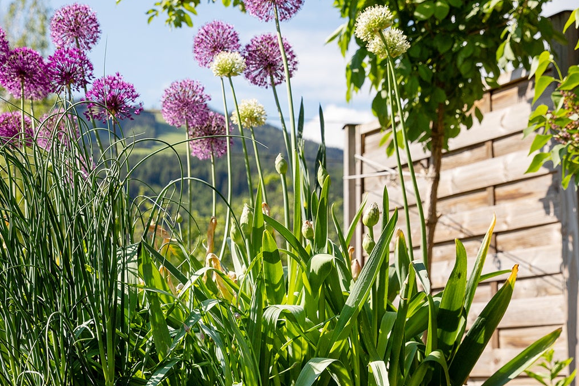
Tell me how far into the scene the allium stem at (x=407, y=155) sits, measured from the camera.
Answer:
6.7 ft
